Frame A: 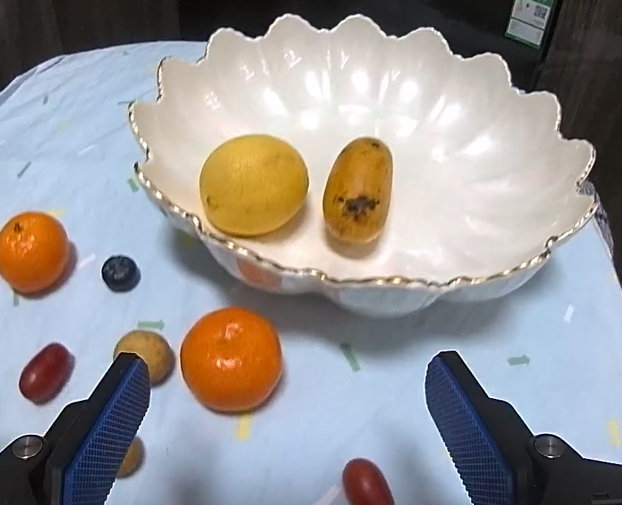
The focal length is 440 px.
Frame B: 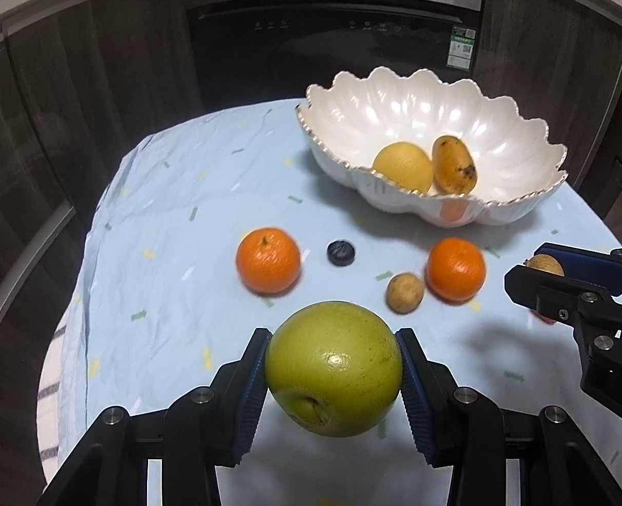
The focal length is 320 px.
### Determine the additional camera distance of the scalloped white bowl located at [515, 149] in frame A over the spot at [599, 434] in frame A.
That's about 10.8 centimetres.

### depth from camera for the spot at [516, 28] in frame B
Estimated at 35.9 centimetres.

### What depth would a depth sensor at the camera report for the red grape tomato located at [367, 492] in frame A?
About 15.4 centimetres.

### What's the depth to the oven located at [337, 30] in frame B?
The depth is 47.8 centimetres.

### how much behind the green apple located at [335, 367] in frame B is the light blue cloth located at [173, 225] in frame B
by 19.1 centimetres

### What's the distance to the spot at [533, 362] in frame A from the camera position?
Approximately 20.7 centimetres.

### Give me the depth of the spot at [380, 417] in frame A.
Roughly 18.8 centimetres.

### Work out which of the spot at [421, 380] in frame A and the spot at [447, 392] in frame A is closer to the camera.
Going with the spot at [447, 392] in frame A.

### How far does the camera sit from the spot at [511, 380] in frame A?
About 20.0 centimetres.

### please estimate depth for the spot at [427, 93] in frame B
Estimated at 36.5 centimetres.

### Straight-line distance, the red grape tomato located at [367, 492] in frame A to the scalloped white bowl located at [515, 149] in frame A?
Looks like 24.5 centimetres.

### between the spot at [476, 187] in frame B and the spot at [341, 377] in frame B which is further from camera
Farther: the spot at [476, 187] in frame B

